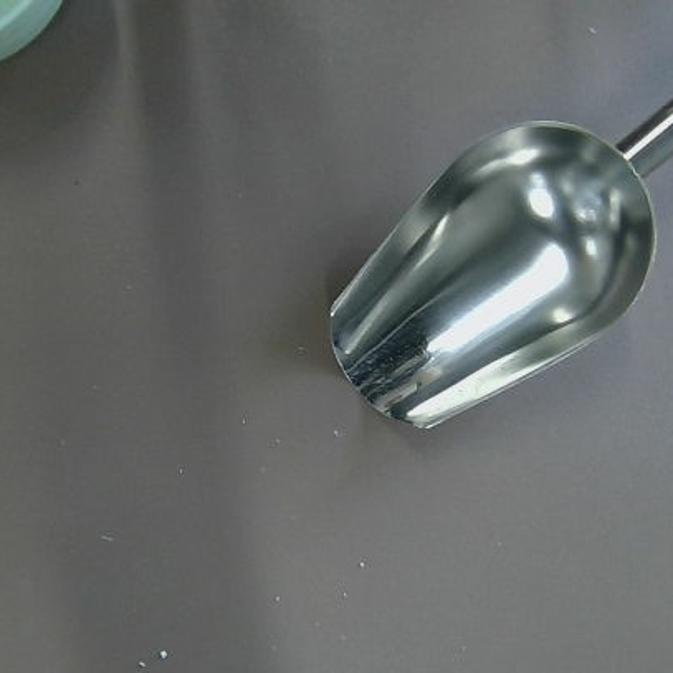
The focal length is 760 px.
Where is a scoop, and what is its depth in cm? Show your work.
Pixel: (500, 273)
Opposite edges: (514, 127), (649, 262)
Apparent size = sqrt((649 - 514)^2 + (262 - 127)^2) = 191 px
True size ≈ 7.9 cm
Distance from the camera = focal length * true size / apparent size = 760 * 7.9 / 191 = 31.4 cm
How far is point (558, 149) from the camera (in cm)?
32.2
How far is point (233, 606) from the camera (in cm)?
35.8
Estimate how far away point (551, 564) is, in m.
0.356
